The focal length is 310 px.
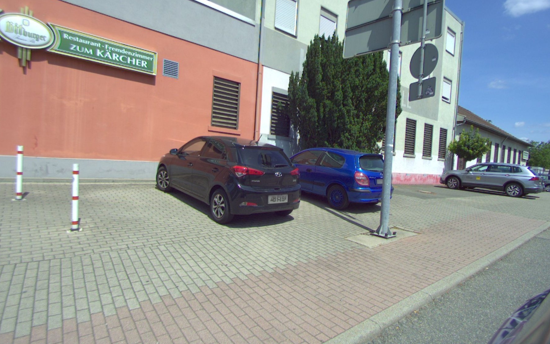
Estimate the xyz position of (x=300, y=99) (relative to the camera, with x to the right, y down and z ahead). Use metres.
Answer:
(0.85, -2.33, 10.21)

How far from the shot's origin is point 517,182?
1561 centimetres

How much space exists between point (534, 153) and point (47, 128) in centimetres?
5518

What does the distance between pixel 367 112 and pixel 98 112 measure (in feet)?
26.2

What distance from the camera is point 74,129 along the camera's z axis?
7.26m

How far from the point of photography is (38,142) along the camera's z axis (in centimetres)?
681

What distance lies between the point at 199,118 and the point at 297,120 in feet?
11.4

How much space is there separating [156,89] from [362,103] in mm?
6307

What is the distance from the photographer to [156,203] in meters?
6.21

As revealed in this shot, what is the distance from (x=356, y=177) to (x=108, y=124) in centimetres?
626

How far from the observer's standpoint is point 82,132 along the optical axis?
7363mm

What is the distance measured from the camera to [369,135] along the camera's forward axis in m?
10.2

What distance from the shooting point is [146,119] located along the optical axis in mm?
8271

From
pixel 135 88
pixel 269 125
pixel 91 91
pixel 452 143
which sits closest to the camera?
pixel 91 91

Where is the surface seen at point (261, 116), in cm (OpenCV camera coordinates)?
(-48, -188, 1078)

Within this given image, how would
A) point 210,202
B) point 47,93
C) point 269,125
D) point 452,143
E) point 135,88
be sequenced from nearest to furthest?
point 210,202, point 47,93, point 135,88, point 269,125, point 452,143

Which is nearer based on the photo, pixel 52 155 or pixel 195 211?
pixel 195 211

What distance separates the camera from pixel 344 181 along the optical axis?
735 cm

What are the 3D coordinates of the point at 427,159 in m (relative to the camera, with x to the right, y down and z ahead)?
(9.80, -0.76, 19.68)

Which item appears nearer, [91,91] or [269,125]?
[91,91]

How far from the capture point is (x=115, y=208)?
555 cm

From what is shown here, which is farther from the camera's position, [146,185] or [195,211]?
[146,185]

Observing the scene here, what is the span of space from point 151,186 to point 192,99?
294cm
